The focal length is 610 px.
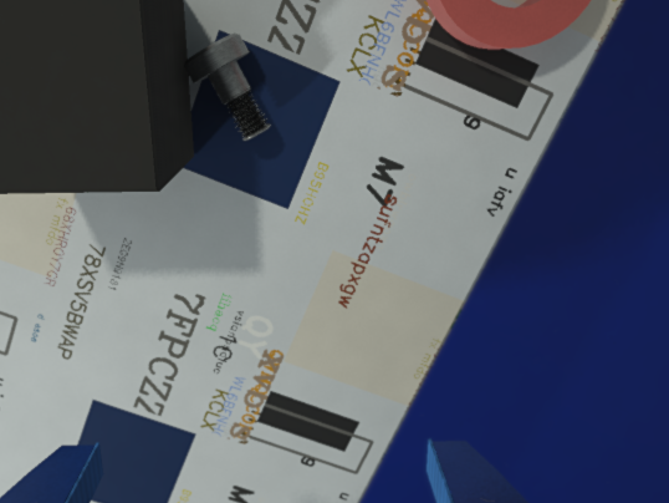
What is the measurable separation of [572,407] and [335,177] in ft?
2.930

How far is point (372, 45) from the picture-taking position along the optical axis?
230 millimetres

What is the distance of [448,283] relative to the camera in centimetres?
26.1

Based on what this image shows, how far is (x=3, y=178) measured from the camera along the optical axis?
0.168 m

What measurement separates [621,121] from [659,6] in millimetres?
148

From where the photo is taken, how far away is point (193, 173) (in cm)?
24.0

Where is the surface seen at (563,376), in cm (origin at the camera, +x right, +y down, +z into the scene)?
(36.1, 19.8, 98.3)

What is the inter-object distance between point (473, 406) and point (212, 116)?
2.809 feet

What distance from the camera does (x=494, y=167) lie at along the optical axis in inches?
9.74

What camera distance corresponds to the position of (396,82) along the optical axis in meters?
0.235

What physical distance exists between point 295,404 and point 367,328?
49 millimetres

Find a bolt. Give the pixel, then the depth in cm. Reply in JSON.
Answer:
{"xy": [229, 81], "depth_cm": 21.4}

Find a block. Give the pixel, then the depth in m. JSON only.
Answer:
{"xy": [66, 81], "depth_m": 0.162}

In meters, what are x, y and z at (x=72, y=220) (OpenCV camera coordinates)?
(-0.106, -0.012, 0.242)

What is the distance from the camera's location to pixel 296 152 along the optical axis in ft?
0.788

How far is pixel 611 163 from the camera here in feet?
2.902
